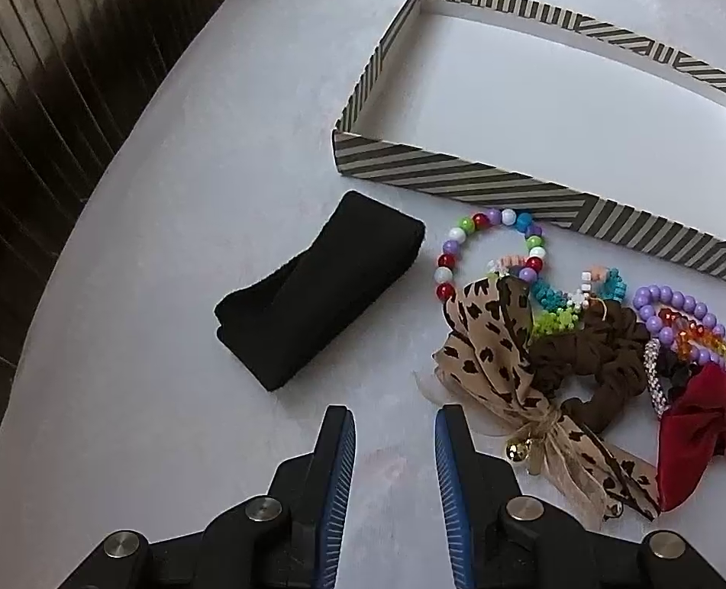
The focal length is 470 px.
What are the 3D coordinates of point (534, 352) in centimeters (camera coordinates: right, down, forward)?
(8.1, 2.8, 21.1)

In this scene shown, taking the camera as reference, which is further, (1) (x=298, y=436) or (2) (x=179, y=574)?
(1) (x=298, y=436)

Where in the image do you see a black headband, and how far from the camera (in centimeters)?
(321, 295), 21.4 centimeters

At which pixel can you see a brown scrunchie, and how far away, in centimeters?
(603, 360), 20.5 centimeters

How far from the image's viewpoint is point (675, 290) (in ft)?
0.79

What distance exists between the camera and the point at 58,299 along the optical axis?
24.9cm

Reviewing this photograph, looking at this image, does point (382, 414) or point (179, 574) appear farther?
point (382, 414)

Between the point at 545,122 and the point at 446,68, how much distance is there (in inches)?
3.55

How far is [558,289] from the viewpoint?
243 mm

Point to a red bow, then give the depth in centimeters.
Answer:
[714, 417], 16.0 centimeters

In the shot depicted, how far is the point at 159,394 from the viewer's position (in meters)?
0.22

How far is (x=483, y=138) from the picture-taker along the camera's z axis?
297mm

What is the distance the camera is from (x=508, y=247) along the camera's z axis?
0.26 meters

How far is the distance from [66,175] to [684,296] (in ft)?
1.67

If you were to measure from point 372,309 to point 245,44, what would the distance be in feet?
0.89

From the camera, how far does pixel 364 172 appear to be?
0.902 feet

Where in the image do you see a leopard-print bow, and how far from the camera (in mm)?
[496,352], 192 mm

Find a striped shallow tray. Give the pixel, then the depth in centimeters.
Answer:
[550, 211], 25.1 centimeters

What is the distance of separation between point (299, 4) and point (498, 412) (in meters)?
0.40

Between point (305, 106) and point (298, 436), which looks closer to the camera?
point (298, 436)

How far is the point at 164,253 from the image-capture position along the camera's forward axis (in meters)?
0.26

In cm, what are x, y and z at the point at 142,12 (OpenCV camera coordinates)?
(-24.8, -30.7, 40.6)
